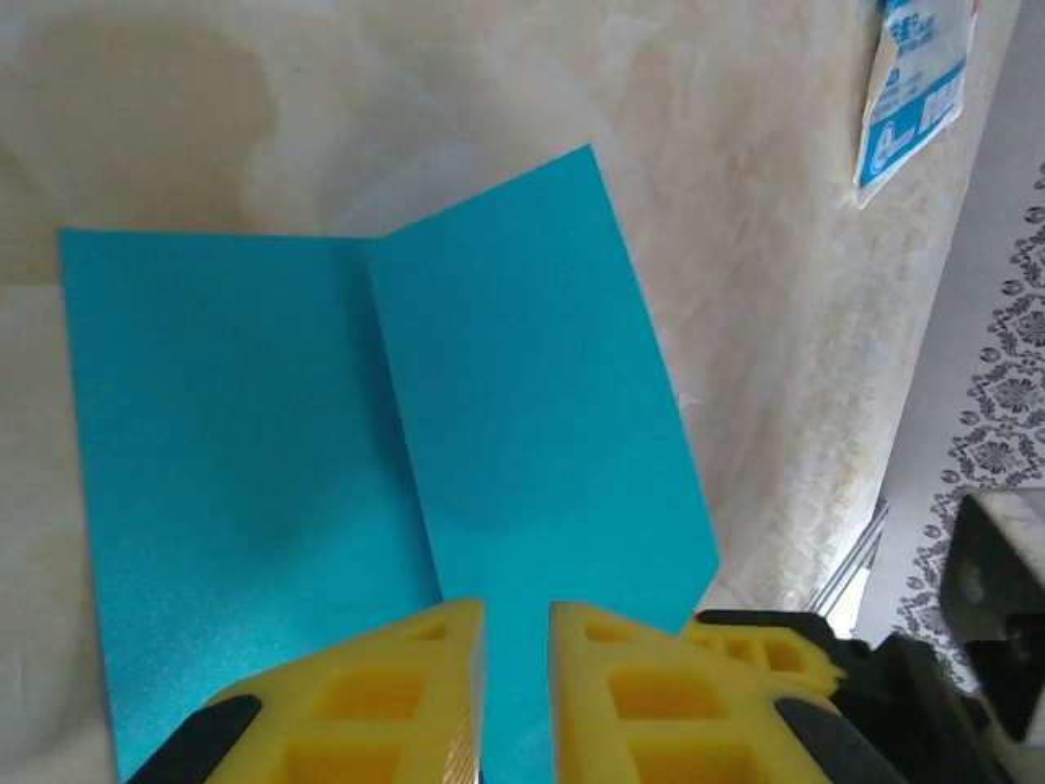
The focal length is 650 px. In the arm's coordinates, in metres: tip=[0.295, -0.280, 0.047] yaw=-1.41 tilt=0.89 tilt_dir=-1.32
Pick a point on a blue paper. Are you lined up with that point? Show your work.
Blue paper: pixel (255, 526)
Spot straight below the gripper: (384, 554)
Gap right in the image: about -0.021 m
Gap up in the image: about 0.016 m
Image right, in the arm's axes = (cos(yaw), sin(yaw)) = (cos(-1.41), sin(-1.41)) = (0.160, -0.987)
Image up, in the arm's axes = (-sin(yaw), cos(yaw)) = (0.987, 0.160)
Move = gap right * image right + gap up * image up = -0.021 * (0.160, -0.987) + 0.016 * (0.987, 0.160) = (0.012, 0.023) m
Target = tip + move = (0.295, -0.280) + (0.012, 0.023) = (0.307, -0.257) m
Distance to move = sqrt(0.012^2 + 0.023^2) = 0.026 m
Lined up (within 0.02 m)? 0.026 >= 0.02, so no
